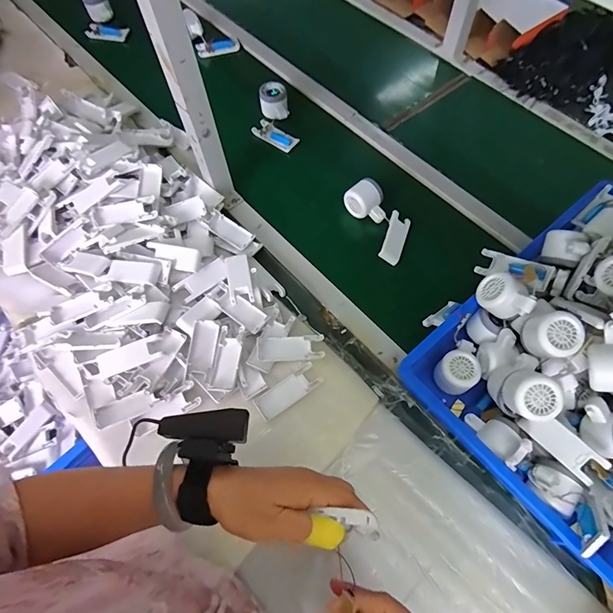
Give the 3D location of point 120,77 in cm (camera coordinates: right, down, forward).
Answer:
(-50.3, -62.1, 111.1)

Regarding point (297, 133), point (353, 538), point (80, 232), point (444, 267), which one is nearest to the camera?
point (353, 538)

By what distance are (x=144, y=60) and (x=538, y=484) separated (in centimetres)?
129.5

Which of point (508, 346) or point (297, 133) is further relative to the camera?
point (297, 133)

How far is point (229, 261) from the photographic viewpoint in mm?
673

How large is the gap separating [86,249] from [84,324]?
0.507ft

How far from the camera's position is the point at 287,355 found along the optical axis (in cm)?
60.6

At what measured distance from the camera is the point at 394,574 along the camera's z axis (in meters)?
0.48

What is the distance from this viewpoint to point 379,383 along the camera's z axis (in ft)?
1.96

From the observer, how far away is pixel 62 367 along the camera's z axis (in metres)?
0.60

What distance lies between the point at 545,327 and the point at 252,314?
41.8 centimetres

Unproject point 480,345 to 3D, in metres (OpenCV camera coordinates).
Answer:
(0.272, 0.061, 0.593)

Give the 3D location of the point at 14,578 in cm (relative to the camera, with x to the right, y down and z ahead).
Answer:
(-18.1, 17.0, 24.2)

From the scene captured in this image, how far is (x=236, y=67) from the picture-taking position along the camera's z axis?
1.03 meters

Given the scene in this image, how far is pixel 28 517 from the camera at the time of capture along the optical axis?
0.33 meters

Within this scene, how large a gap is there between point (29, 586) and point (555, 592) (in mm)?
554

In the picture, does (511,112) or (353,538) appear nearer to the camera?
(353,538)

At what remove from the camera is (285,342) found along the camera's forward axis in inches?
24.28

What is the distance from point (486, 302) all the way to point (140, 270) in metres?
0.54

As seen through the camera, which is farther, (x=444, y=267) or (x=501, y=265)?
(x=444, y=267)

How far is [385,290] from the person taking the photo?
31.84 inches

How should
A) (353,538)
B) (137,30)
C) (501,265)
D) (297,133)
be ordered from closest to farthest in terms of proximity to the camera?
(353,538)
(501,265)
(297,133)
(137,30)

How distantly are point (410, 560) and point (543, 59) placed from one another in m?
1.12
